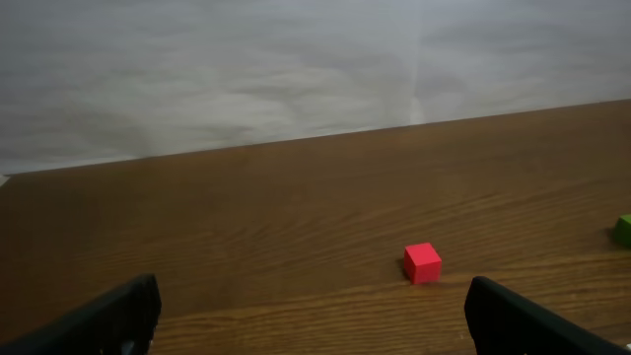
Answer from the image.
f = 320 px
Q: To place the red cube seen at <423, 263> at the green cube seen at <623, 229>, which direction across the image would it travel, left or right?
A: right
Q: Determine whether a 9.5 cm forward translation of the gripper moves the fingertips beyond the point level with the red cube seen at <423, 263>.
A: No
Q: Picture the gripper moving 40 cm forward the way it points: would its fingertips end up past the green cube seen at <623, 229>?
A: Yes
